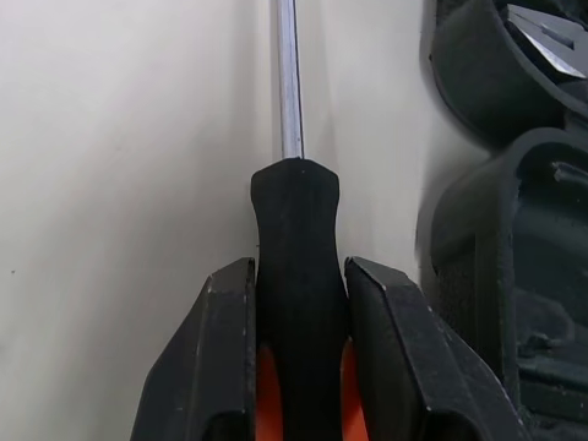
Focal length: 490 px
Need depth of the steel-shafted screwdriver at <290, 200> from the camera.
9.7 cm
